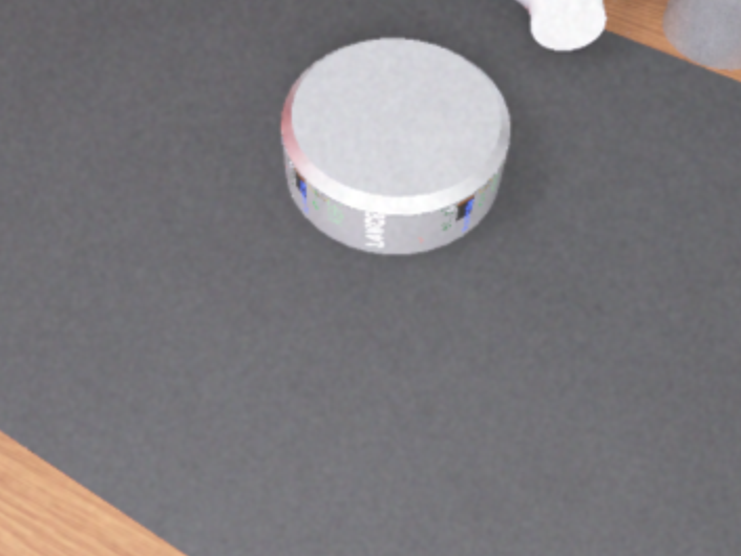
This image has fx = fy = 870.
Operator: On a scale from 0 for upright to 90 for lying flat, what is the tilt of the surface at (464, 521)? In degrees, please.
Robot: 90
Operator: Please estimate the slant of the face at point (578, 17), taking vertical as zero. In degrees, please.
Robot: 0
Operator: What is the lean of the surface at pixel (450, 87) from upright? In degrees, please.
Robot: 90
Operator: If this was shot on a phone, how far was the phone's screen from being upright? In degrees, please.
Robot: 60
